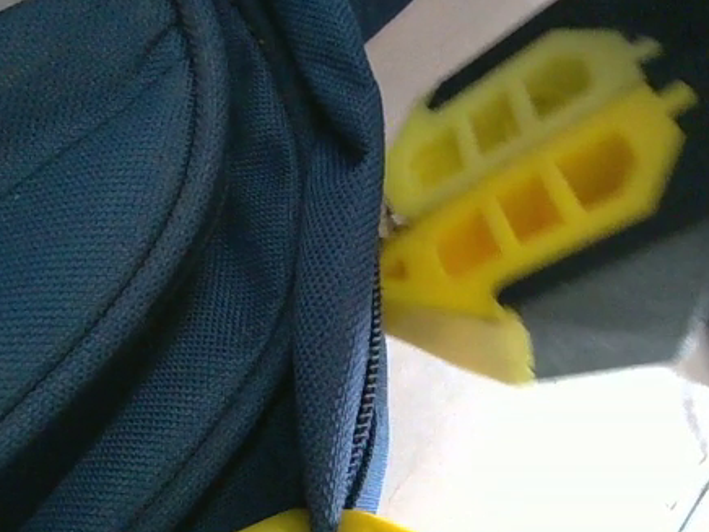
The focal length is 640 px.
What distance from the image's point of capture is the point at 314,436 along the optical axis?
90 mm

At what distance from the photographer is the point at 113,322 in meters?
0.103

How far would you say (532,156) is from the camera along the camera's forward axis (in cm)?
10.6

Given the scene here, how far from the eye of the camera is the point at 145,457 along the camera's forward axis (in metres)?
0.107

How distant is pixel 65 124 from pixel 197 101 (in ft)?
0.081

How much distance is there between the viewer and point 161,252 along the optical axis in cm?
10.8

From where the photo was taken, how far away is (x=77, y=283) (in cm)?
10.3

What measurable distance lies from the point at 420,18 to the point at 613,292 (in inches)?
8.96

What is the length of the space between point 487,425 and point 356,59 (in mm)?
224

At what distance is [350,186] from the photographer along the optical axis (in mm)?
105

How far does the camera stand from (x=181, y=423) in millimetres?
110

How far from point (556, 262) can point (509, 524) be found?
23.8 centimetres

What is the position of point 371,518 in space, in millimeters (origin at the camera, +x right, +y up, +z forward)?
(2, -34, 85)

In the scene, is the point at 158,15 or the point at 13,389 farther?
the point at 158,15

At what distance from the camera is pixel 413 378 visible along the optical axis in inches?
10.94

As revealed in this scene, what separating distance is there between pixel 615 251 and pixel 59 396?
8.8 cm

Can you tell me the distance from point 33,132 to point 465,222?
0.080 meters

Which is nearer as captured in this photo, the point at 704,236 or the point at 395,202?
the point at 704,236

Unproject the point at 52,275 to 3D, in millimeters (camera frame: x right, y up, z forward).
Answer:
(-51, -2, 104)

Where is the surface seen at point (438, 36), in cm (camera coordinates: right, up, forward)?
(3.8, 10.4, 29.9)
